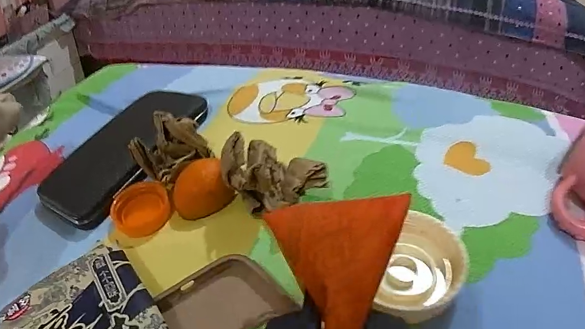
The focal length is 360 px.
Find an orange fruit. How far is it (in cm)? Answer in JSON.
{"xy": [200, 194], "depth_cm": 20.4}
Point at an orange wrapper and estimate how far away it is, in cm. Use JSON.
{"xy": [337, 247], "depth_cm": 10.5}
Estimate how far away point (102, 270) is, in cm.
16.0
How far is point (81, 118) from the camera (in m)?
0.32
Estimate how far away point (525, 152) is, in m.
0.25
